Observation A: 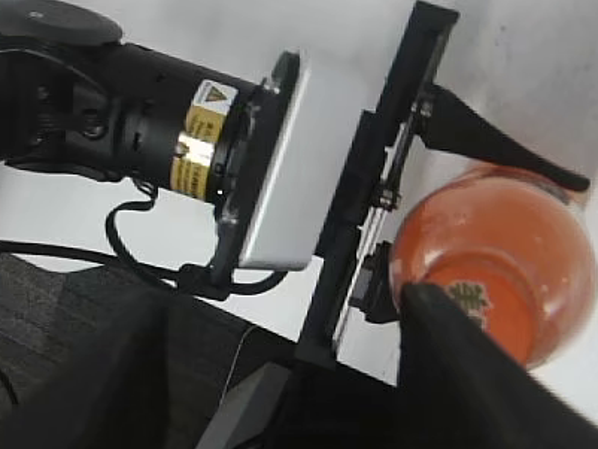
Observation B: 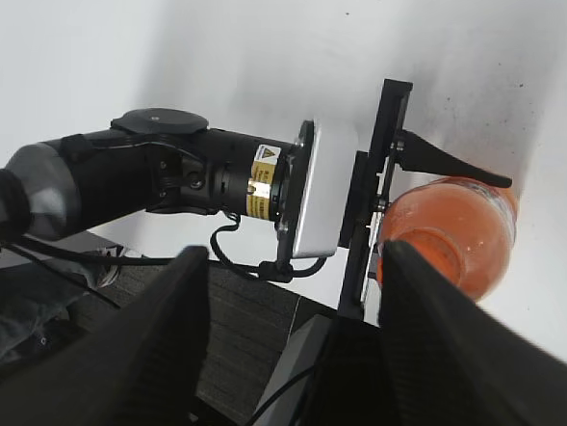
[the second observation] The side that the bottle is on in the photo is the right.
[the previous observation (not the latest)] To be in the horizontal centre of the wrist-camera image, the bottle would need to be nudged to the left.
